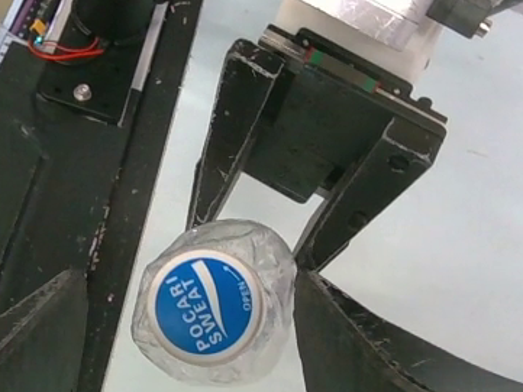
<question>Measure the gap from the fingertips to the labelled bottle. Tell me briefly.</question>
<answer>Measured from the fingertips, the labelled bottle is 12 millimeters away.</answer>
